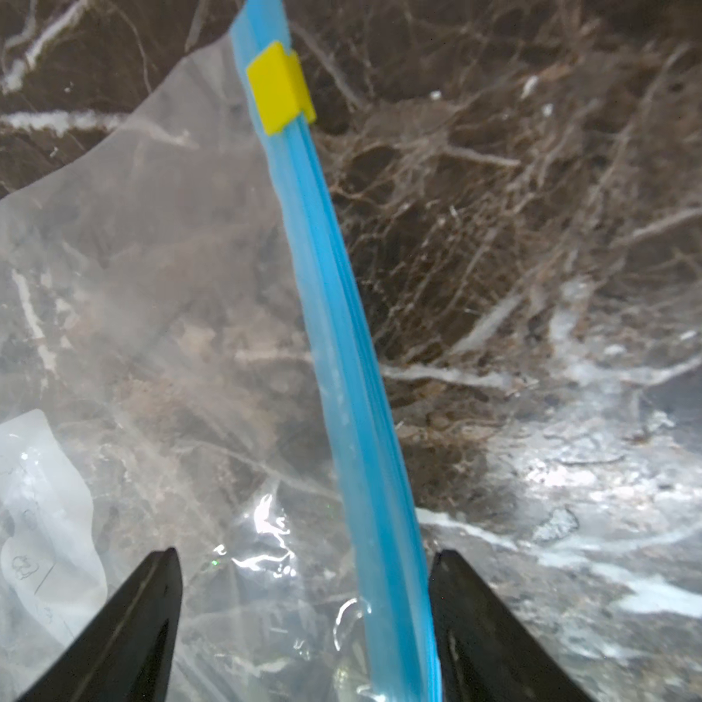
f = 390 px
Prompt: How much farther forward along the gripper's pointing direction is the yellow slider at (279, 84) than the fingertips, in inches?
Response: about 1.9 inches

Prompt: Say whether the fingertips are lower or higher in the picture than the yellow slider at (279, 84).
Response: lower

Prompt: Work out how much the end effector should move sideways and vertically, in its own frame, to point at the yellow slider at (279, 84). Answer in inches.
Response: left: 0.2 inches, then up: 3.9 inches

